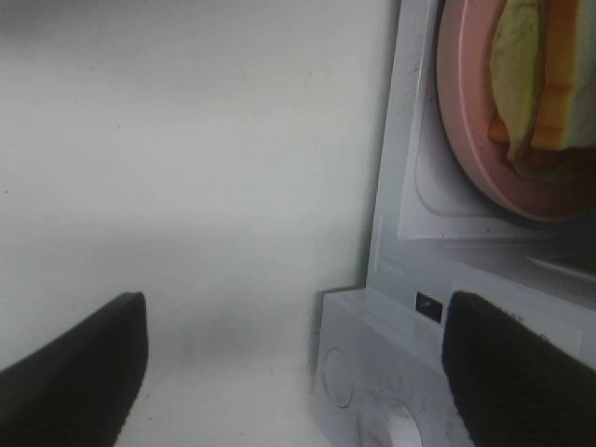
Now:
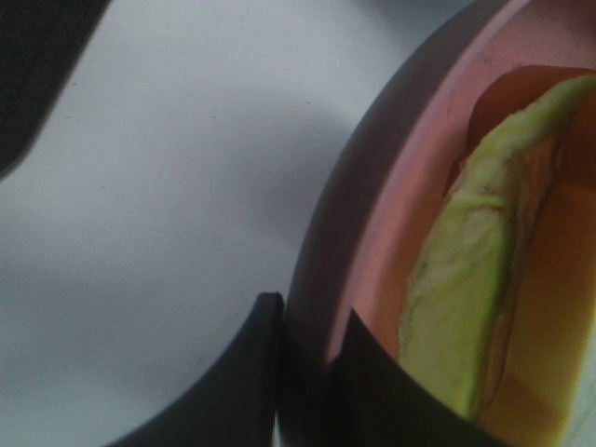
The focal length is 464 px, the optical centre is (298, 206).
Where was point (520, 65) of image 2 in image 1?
out of view
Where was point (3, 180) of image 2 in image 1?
out of view
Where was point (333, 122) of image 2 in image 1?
[44, 213]
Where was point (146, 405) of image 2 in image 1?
out of view
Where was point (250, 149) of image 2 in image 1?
out of view
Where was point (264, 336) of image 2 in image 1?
on the gripper
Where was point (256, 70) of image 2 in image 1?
out of view
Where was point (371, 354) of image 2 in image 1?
on the gripper
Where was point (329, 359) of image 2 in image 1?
on the gripper
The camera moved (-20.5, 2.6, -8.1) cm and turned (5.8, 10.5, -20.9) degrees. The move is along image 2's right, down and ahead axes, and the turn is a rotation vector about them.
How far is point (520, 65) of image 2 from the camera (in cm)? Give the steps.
Match in image 1: out of view, so can't triangulate
Depth ≈ 13.5 cm
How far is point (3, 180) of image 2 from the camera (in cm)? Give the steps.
Match in image 1: out of view, so can't triangulate
Depth ≈ 22.2 cm
